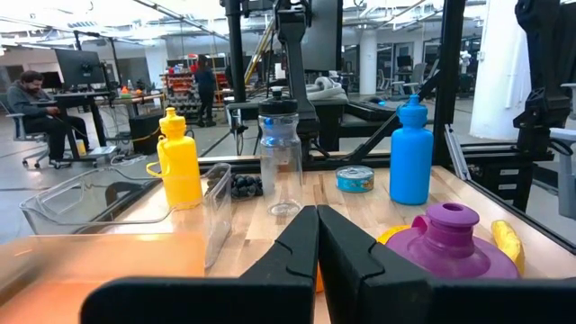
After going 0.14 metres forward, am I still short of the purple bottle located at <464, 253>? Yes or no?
no
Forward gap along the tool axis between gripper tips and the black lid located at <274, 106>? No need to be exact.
The black lid located at <274, 106> is 38 centimetres ahead.
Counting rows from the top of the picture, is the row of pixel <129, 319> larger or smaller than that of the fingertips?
The row number is larger for pixel <129, 319>.
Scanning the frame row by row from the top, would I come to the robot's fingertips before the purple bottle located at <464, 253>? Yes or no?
Yes.
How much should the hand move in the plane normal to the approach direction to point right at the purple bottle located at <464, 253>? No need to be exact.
The alignment correction needed for the purple bottle located at <464, 253> in gripper coordinates is 11 centimetres to the right and 7 centimetres down.
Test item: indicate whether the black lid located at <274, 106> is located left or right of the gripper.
Going by the photo, left.
